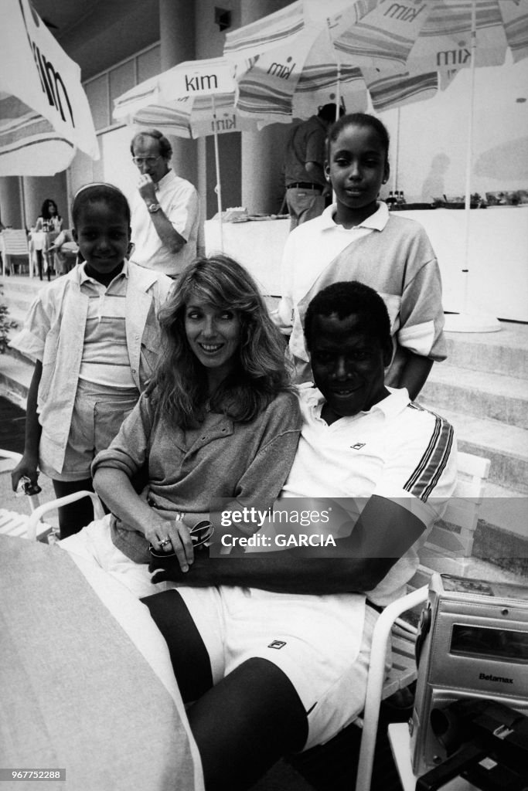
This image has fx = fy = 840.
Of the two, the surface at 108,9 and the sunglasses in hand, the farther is the surface at 108,9.
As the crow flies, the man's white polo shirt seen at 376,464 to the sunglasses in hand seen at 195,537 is 0.43 m.
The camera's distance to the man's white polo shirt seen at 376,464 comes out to 1.79 m.
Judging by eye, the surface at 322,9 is 1.99 m from the camera.
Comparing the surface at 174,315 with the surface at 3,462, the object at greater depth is the surface at 3,462.
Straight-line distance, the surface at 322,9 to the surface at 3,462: 1.57 m.
